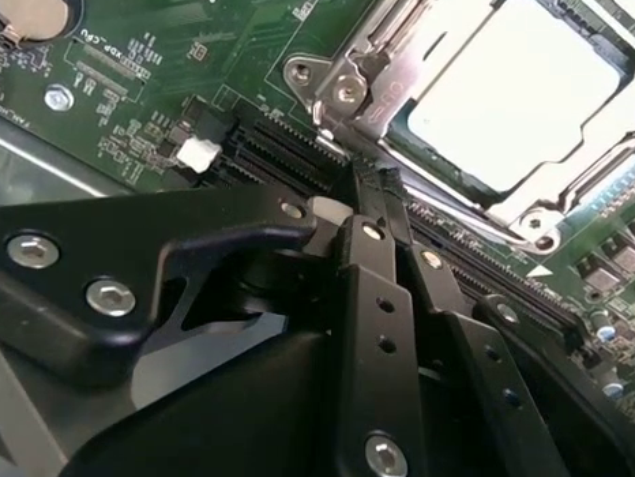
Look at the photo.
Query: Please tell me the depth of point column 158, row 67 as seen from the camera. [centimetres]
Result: 14.6 centimeters or so.
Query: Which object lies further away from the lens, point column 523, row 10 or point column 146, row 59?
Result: Point column 146, row 59, I'd say.
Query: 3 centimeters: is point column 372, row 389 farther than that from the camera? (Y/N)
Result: Y
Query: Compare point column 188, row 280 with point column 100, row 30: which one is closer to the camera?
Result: Point column 188, row 280 is closer.
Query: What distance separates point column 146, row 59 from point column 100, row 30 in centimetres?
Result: Looks like 1.3 centimeters.
